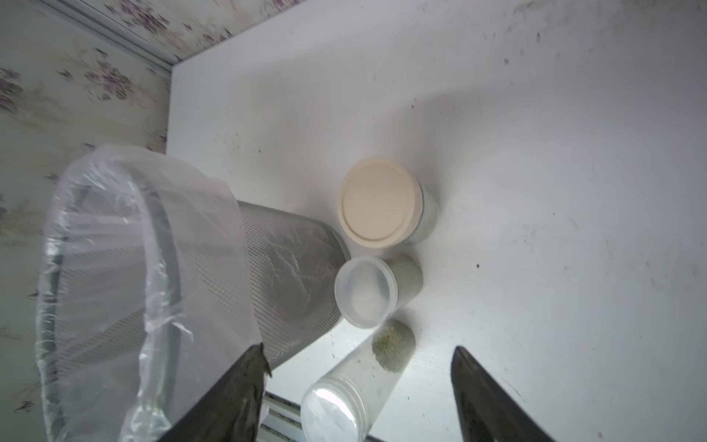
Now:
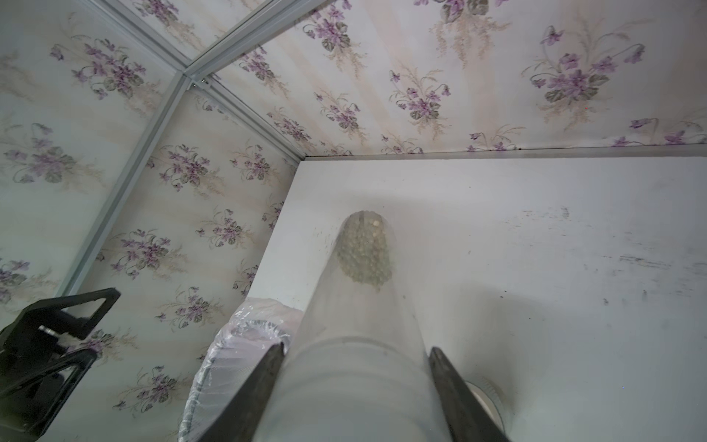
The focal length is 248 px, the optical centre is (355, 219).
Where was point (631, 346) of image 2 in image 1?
[532, 90]
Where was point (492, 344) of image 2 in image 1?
[413, 155]
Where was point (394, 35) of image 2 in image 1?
out of view
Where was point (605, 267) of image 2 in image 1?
[501, 27]
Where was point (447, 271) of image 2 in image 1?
[358, 107]
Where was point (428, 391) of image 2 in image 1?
moved
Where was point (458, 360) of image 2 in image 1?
[385, 187]
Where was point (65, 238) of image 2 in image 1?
out of view
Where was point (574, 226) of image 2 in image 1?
out of view
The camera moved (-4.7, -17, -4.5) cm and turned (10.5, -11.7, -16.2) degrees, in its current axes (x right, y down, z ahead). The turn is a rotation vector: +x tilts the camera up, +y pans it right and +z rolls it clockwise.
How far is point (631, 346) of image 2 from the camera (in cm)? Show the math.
In image 1: (532, 90)
Lens distortion: small, but non-square pixels can throw off triangulation
Estimated depth ≈ 31.3 cm
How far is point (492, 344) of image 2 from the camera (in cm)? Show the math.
In image 1: (413, 155)
Lens distortion: small, but non-square pixels can throw off triangulation
Estimated depth ≈ 39.3 cm
